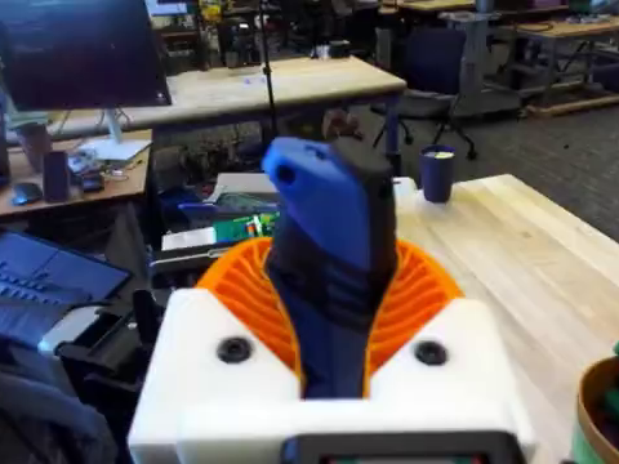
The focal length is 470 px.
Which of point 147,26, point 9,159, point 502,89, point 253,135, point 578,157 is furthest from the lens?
point 502,89

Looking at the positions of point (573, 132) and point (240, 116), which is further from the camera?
point (573, 132)

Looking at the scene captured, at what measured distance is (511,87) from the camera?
468.0 cm

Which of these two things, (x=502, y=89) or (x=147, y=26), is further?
(x=502, y=89)

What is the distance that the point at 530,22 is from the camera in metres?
4.375

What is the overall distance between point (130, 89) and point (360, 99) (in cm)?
128.2

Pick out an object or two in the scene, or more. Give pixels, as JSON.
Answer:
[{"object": "screwdriver", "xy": [328, 264]}]

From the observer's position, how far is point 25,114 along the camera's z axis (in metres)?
1.701

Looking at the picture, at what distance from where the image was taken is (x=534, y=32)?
13.227ft

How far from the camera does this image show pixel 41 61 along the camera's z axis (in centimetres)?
157.7

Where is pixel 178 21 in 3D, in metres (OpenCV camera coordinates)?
(-1.495, -2.418, 5.421)

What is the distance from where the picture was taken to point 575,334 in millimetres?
616

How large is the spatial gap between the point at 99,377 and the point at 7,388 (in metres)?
0.135

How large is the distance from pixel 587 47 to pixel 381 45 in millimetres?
2209

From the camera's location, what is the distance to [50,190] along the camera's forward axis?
4.528ft

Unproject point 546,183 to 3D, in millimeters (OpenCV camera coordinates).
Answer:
(1594, -327, 3118)

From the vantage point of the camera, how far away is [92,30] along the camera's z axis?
4.863 feet

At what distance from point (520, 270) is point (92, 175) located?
1.250 metres
